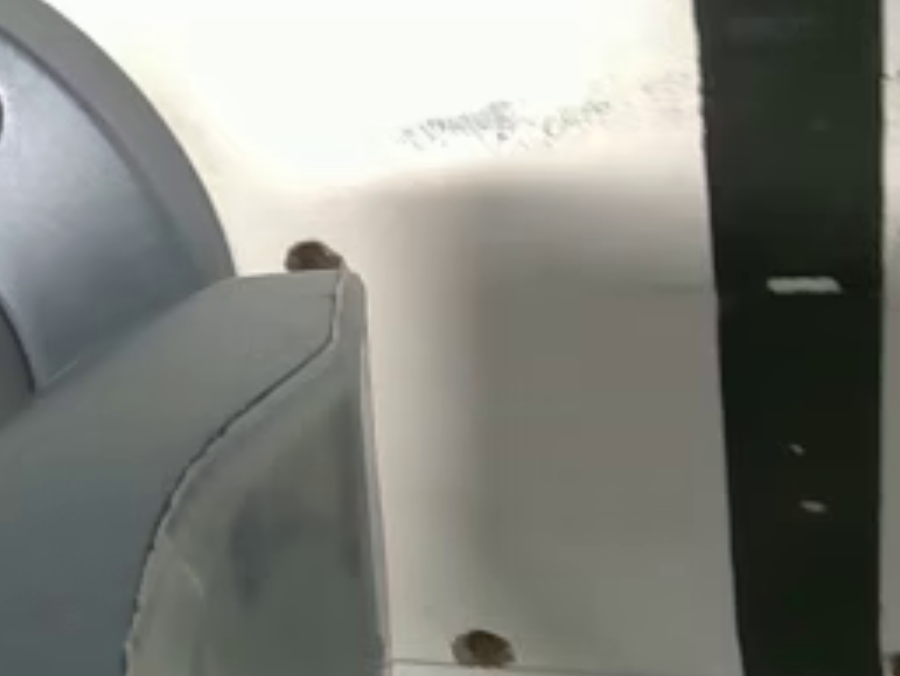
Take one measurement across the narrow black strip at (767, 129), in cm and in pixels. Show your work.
Physical size ≈ 2.0 cm
Edges: (704, 130), (883, 128)
Size in pixels = √((883 − 704)² + (130 − 128)²) = 179 px
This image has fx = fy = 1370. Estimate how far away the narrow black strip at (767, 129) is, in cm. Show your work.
Distance from the camera = focal length × physical size ÷ size in pixels = 1370 × 2.0 ÷ 179 = 15.3 cm
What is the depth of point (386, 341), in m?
0.189
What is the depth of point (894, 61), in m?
0.149
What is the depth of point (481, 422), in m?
0.192
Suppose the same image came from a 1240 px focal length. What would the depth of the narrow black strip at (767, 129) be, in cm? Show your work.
Distance from the camera = focal length × physical size ÷ size in pixels = 1240 × 2.0 ÷ 179 = 13.9 cm
